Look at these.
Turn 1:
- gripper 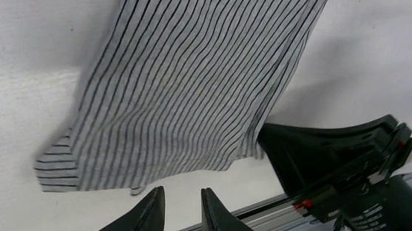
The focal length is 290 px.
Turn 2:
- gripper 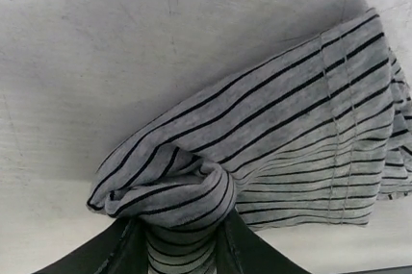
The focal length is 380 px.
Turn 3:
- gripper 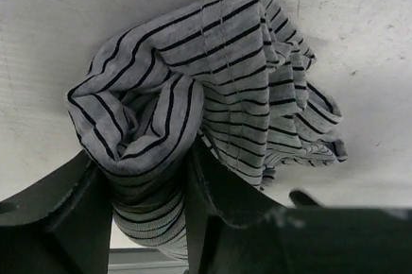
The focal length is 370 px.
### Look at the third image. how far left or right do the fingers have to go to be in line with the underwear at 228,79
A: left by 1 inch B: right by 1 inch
B

